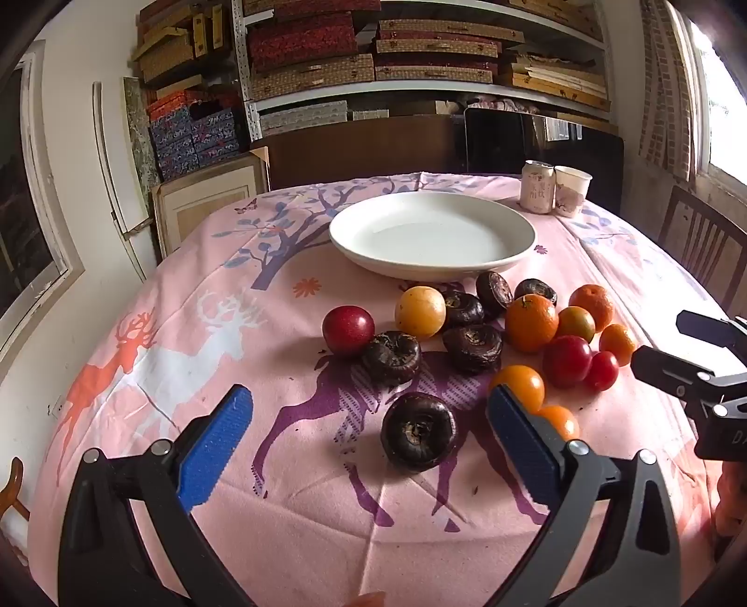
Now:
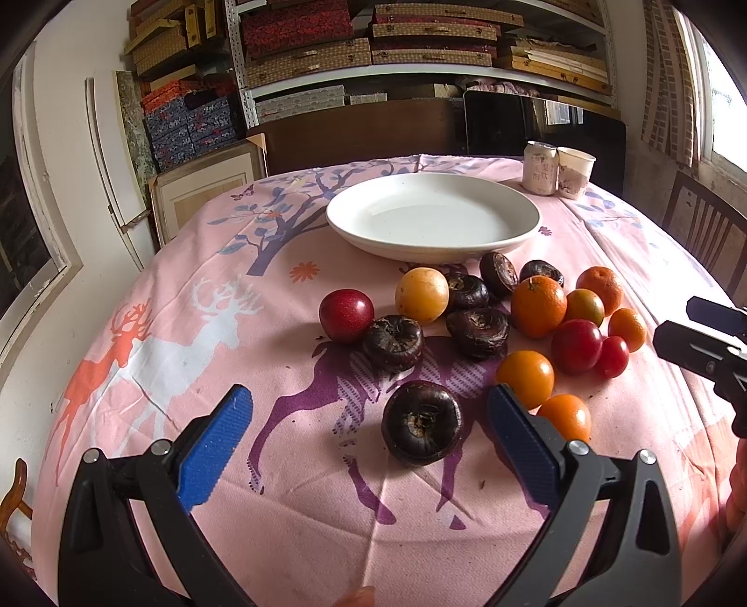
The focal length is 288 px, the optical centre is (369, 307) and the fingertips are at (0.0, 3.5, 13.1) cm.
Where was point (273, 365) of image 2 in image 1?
[276, 376]
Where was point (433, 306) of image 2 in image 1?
[430, 323]
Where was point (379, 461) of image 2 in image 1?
[378, 467]
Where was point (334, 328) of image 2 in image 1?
[336, 342]
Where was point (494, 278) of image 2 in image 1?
[489, 296]
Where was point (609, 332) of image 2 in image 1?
[599, 347]
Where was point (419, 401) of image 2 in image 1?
[416, 411]
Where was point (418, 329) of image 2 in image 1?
[416, 345]
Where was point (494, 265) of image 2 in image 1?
[489, 284]
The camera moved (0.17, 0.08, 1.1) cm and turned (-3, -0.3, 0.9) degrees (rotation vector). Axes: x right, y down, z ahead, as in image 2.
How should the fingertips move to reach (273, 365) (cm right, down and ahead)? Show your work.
In image 1: (276, 376)
Lens distortion: small
Corrected for the turn = (276, 376) rotated by (3, 0.3, -0.9) degrees = (280, 362)
Shift in x = 280 − 273 = 7 px, too small to triangulate
Depth ≈ 20.3 cm
Right of the camera ≈ -7.1 cm
Down from the camera ≈ 4.3 cm
Offset = (right, down, depth) − fingertips = (-7.1, 4.3, 20.3) − (0.0, 3.5, 13.1) = (-7.1, 0.8, 7.2) cm
Is that point where the fingertips would close? no
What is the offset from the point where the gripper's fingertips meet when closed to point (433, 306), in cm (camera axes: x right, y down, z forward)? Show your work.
In image 1: (430, 323)
Lens distortion: small
Corrected for the turn = (430, 323) rotated by (3, 0.3, -0.9) degrees = (432, 307)
Shift in x = 432 − 433 = -1 px, too small to triangulate
Depth ≈ 19.5 cm
Right of the camera = (x − centre x) × depth / focal length = (433 − 369) × 19.5 / 288 = 4.3 cm
Down from the camera = (y − centre y) × depth / focal length = (306 − 307) × 19.5 / 288 = -0.1 cm
Offset = (right, down, depth) − fingertips = (4.3, -0.1, 19.5) − (0.0, 3.5, 13.1) = (4.3, -3.6, 6.4) cm
Is that point where the fingertips would close? no
